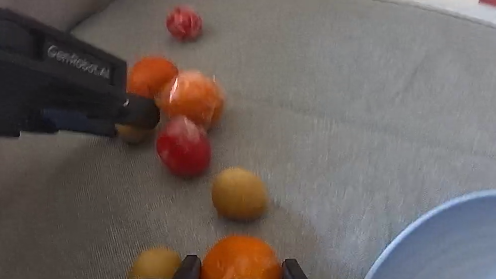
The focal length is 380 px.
Would the small tan fruit at (238, 191) need a longer hook than the orange at (241, 270) to pull it in to the camera? yes
If the photo were read like a map with north at the top, which of the orange at (241, 270) or the small tan fruit at (238, 191) would be further north? the small tan fruit
With view-space z negative in front of the camera, would the orange at (241, 270) or the small tan fruit at (238, 191) have a z of greater magnitude? Answer the orange at (241, 270) or the small tan fruit at (238, 191). the small tan fruit
